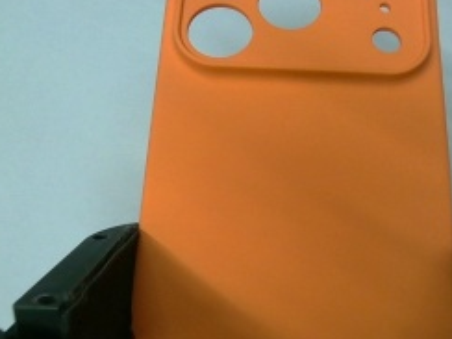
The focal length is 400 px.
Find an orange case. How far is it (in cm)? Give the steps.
Pixel: (299, 317)
Edge pixels: (141, 216), (451, 216)
Span in the image = 451 − 141 = 310 px
Physical span ≈ 6.4 cm
Depth = focal length × physical span / span in the image = 400 × 6.4 / 310 = 8.3 cm
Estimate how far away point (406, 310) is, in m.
0.078
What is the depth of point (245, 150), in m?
0.085
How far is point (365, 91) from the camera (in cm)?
8.9
